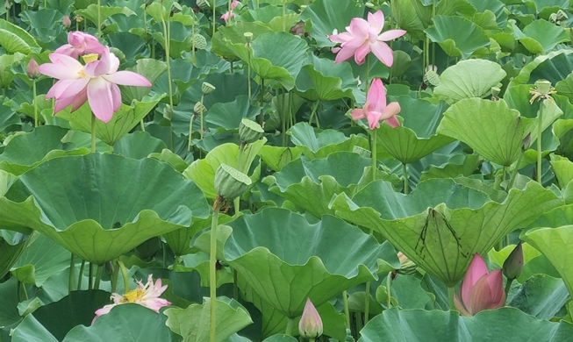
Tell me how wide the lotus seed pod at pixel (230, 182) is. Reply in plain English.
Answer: The lotus seed pod at pixel (230, 182) is roughly 0.07 m across.
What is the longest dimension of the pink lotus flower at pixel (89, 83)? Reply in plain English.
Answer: From one end to the other, the pink lotus flower at pixel (89, 83) is roughly 0.27 m.
